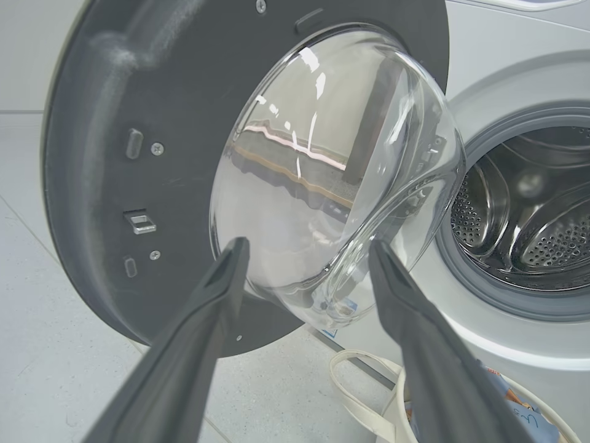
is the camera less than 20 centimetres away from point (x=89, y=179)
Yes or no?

Yes.

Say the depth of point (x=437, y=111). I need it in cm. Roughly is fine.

Roughly 25 centimetres.

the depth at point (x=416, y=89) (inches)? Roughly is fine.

Roughly 9 inches.

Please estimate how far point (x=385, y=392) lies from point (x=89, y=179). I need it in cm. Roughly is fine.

Roughly 72 centimetres.

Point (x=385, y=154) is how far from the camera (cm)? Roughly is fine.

Roughly 23 centimetres.

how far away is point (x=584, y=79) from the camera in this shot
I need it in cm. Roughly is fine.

Roughly 36 centimetres.

